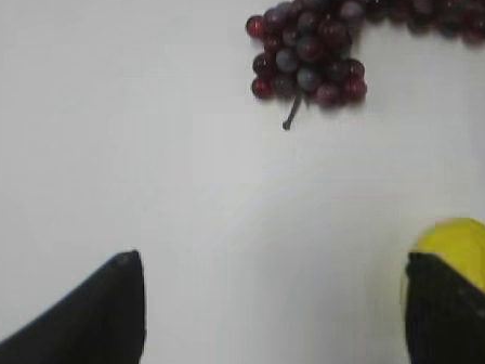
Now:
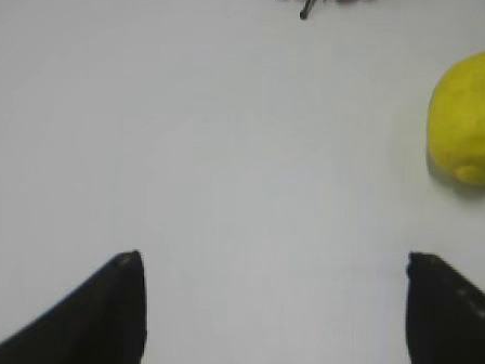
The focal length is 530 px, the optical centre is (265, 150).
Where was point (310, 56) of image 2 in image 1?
[291, 177]
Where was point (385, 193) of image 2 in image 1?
[356, 334]
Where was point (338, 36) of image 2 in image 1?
[319, 153]
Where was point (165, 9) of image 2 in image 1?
[141, 108]
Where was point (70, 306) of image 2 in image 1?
on the gripper
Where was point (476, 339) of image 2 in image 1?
on the gripper
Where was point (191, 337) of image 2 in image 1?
out of view
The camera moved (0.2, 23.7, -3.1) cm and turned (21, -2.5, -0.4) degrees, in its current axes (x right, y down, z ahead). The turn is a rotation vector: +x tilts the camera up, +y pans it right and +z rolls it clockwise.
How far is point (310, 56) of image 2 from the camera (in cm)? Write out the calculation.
Match in image 1: (291, 177)
Lens distortion: small
With the camera's turn undone = (291, 177) rotated by (-21, 2.5, 0.4) degrees = (317, 386)
Parallax in y = 386 - 56 = 330 px
Pixels from centre = 386 - 150 = 236 px
Depth = (focal length × move down - pixels from centre × move ahead) / parallax = (530 × 23.7 - 236 × (-3.1)) / 330 = (12561 - (-731.6)) / 330 = 13292.6 / 330 = 40.3 cm
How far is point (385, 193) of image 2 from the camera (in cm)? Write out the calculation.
Match in image 1: (356, 334)
Lens distortion: small
With the camera's turn undone = (356, 334) rotated by (-21, 2.5, 0.4) degrees = (403, 602)
Parallax in y = 602 - 193 = 409 px
Pixels from centre = 602 - 150 = 452 px
Depth = (focal length × move down - pixels from centre × move ahead) / parallax = (530 × 23.7 - 452 × (-3.1)) / 409 = (12561 - (-1401.2)) / 409 = 13962.2 / 409 = 34.1 cm
